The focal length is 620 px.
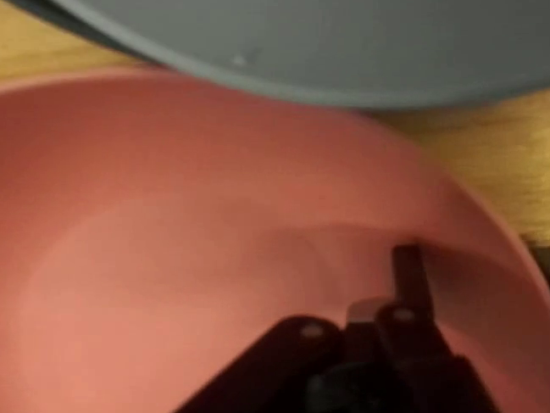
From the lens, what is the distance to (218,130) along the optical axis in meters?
0.156

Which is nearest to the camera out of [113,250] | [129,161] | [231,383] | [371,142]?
[231,383]

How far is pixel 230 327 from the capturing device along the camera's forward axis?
0.201 meters

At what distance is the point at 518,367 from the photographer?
0.495 ft

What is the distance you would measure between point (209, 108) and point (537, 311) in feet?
0.296

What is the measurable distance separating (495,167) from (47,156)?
117mm

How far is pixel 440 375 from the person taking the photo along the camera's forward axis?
3.77 inches

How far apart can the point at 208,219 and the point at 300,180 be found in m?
0.034

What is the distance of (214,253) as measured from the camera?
191 mm

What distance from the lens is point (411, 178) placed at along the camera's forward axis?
14.8cm

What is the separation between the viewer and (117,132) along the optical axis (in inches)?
6.40

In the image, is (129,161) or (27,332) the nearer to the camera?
(129,161)

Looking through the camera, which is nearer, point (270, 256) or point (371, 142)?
point (371, 142)

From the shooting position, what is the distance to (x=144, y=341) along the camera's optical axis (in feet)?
0.684

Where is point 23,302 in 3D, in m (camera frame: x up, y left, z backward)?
(-0.030, 0.077, -0.204)

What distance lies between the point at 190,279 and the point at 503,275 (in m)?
0.096

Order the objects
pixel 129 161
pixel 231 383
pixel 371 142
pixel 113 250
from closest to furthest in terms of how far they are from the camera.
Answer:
pixel 231 383 < pixel 371 142 < pixel 129 161 < pixel 113 250

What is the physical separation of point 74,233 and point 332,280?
0.254ft

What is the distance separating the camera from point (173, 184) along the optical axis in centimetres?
17.9

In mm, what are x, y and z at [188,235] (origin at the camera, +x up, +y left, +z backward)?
(-9, 25, -189)

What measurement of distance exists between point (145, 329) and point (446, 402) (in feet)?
0.444

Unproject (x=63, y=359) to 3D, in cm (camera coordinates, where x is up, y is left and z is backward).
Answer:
(-5.0, 6.8, -21.3)
